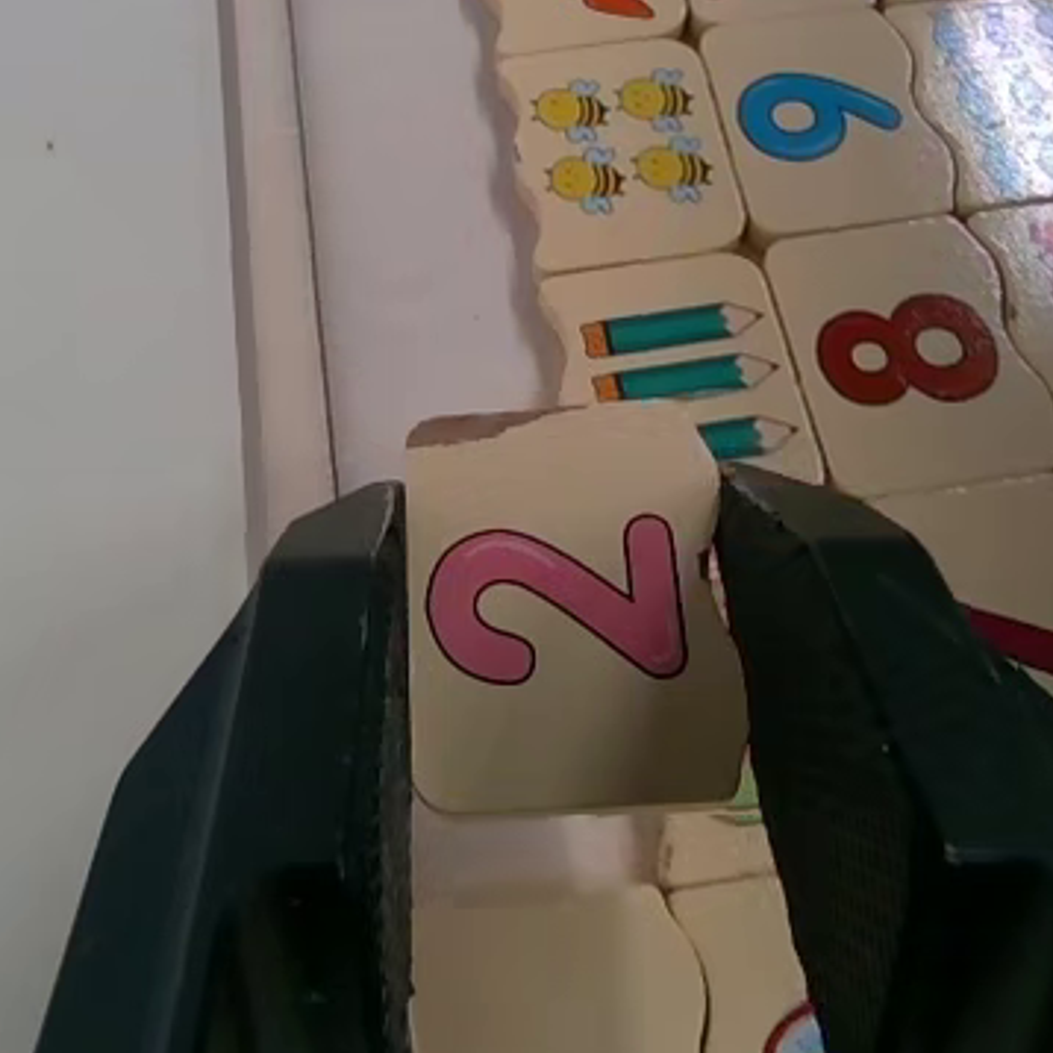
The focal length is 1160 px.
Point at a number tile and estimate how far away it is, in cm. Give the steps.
Location: (919, 389)
Edges: (803, 391), (1000, 329)
Size in the image = √((1000 - 803)² + (391 - 329)²) = 207 px
Actual size ≈ 2.6 cm
Distance = focal length × actual size / size in the image = 1160 × 2.6 / 207 = 14.6 cm
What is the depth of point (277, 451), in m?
0.140
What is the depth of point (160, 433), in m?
0.143
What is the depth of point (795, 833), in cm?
8.1
